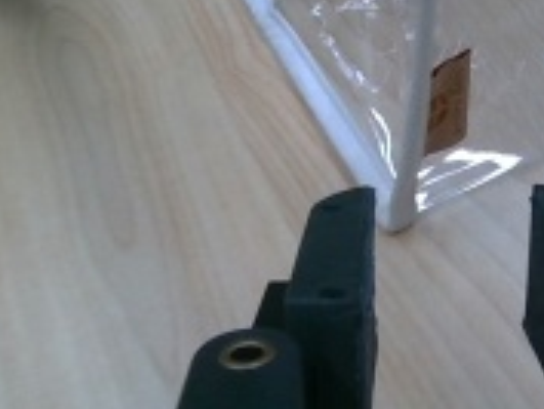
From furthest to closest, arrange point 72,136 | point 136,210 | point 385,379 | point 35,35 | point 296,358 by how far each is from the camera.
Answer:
point 35,35 > point 72,136 > point 136,210 > point 385,379 > point 296,358

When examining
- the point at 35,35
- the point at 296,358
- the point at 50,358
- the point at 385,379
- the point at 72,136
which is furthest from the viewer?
the point at 35,35

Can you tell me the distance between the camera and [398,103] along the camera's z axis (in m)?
0.230

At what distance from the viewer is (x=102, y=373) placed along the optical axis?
0.195 meters

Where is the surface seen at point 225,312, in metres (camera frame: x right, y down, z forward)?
(-0.012, 0.031, 0.198)

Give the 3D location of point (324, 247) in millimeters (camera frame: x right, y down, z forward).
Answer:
(7, 6, 86)

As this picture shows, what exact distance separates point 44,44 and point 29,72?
0.015 m

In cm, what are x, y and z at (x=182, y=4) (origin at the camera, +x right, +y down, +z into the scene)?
(-3.4, -8.0, 27.6)

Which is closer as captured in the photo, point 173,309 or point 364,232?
point 364,232

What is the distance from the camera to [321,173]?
0.219 meters

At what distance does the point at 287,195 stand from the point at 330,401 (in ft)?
0.470

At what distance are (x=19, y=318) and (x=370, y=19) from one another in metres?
0.158

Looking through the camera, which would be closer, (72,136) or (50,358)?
(50,358)

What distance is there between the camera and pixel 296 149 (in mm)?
226

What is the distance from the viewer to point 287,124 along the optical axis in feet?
0.764

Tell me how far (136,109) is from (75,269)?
6.4 centimetres

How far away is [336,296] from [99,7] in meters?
0.238

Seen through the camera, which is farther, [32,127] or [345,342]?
[32,127]

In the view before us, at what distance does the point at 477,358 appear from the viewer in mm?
178

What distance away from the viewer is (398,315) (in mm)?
188

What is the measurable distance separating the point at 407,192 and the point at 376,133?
3.5 cm

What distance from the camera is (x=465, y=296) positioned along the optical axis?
188 millimetres

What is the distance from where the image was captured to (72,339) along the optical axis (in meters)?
0.203
